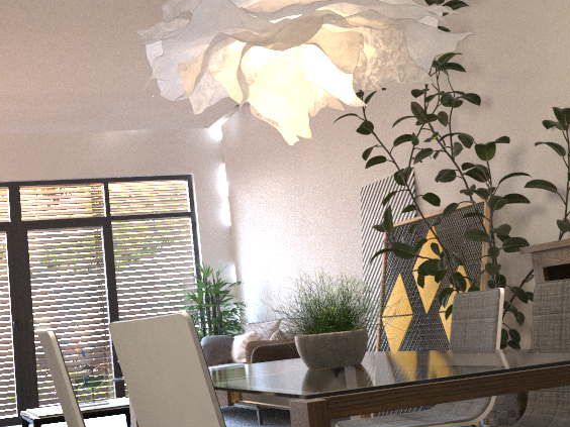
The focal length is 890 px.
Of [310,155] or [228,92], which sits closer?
[228,92]

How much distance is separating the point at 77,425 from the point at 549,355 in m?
1.42

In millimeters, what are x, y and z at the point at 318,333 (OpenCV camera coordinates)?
(106, 380, 2850)

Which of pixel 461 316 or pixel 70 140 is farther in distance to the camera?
pixel 70 140

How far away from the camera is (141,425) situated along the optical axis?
95.2 inches

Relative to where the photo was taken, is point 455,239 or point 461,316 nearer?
point 461,316

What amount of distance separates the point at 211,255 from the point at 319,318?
867 centimetres

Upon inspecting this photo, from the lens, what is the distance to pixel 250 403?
2412mm

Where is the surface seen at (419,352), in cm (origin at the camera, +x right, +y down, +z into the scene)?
(48, 50, 325)

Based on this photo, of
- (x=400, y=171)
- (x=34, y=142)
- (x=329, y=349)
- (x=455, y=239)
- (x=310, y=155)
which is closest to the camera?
(x=329, y=349)

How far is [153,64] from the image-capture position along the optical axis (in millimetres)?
2953

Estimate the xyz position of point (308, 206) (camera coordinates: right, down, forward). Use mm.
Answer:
(243, -75, 9356)

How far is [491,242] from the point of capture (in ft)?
18.2

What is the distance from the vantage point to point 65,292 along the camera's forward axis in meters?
10.9

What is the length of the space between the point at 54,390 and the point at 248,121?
401cm

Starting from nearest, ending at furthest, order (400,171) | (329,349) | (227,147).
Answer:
(329,349)
(400,171)
(227,147)

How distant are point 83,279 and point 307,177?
11.3 ft

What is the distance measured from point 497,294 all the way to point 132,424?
58.2 inches

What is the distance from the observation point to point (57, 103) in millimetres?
9409

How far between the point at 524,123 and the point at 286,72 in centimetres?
361

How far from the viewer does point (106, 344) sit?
11022mm

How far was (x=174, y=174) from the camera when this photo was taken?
11.5 meters

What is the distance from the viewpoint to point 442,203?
7.02 m
